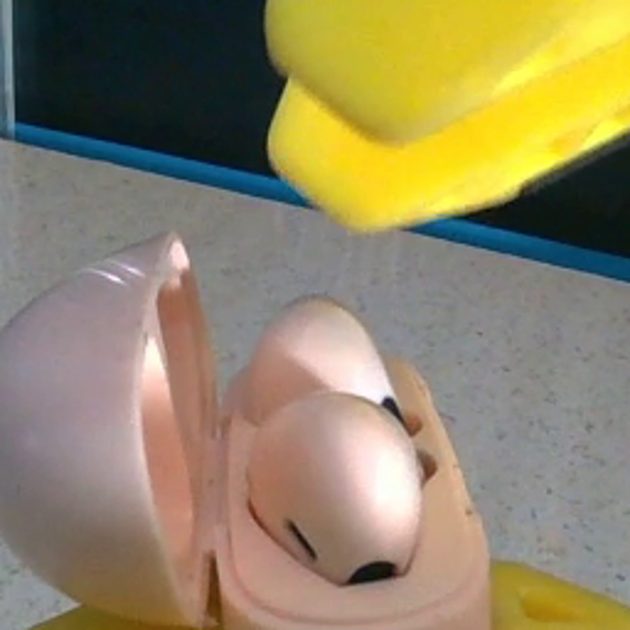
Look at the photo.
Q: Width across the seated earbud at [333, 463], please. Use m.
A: 0.013m
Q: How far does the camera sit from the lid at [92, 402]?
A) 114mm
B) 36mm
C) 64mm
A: C
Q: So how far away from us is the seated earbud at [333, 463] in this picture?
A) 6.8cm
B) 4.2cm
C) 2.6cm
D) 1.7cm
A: A
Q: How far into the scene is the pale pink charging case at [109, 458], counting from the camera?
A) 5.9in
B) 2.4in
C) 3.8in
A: B
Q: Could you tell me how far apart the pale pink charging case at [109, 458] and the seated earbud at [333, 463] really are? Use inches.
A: 0.6in
